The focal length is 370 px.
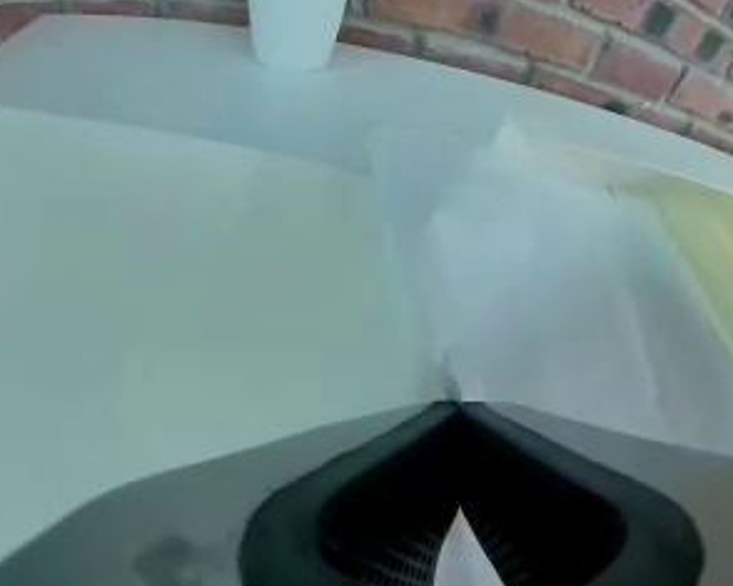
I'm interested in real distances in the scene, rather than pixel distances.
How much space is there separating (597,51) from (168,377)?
424 millimetres

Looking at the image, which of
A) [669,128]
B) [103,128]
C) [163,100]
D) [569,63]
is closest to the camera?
[103,128]

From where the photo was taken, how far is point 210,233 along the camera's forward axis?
0.17 meters

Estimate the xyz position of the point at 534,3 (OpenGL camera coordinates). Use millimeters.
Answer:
(141, 255, -249)

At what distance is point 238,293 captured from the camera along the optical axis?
15.7 cm

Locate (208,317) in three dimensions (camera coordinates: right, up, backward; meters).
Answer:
(-0.062, -0.011, -0.149)

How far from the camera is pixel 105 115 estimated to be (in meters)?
0.20

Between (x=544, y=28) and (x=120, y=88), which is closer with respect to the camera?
(x=120, y=88)

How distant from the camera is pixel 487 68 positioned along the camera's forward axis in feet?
1.02

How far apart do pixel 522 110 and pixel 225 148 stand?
24.1cm

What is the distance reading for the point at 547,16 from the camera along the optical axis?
25.7cm

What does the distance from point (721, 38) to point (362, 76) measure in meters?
0.40

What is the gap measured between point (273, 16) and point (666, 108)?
43.6 cm

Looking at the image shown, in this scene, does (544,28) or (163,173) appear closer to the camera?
(163,173)

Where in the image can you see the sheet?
(539, 310)

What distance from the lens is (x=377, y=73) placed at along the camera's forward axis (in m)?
0.28

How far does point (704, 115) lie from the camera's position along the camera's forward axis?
12.50 inches

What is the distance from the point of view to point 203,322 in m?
0.15
